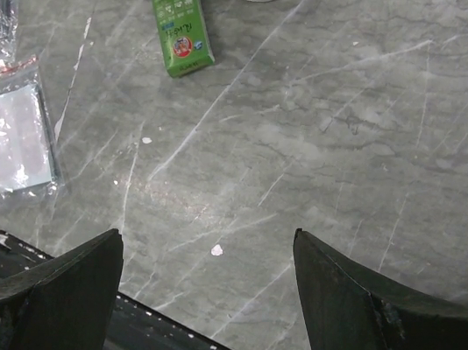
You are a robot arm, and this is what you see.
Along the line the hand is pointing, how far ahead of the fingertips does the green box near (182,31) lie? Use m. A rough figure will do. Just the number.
0.17
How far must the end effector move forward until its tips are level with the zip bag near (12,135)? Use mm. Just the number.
156
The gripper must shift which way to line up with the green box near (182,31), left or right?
left
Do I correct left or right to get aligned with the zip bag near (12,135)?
left
